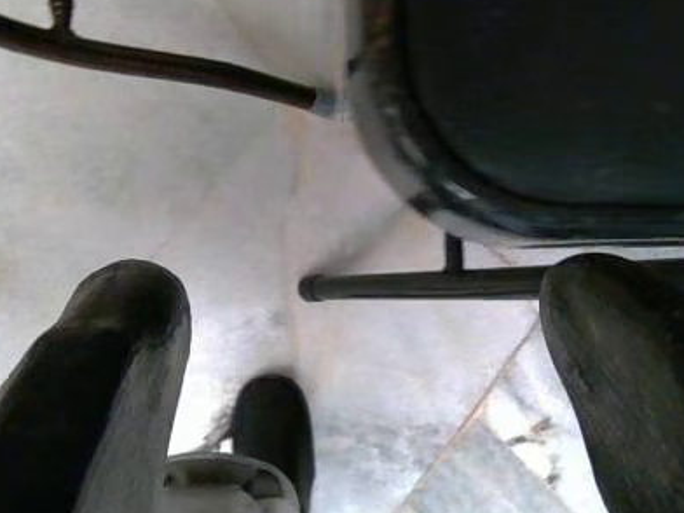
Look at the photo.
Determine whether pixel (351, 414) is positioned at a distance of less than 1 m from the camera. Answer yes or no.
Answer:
yes
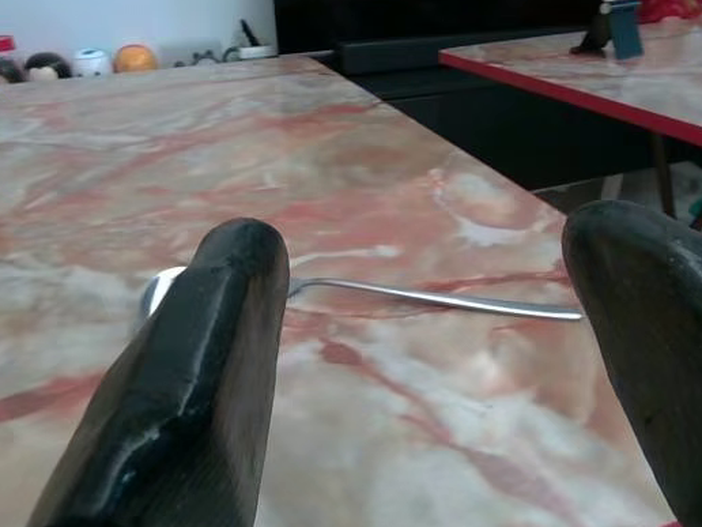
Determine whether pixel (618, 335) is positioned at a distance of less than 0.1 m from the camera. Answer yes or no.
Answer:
yes
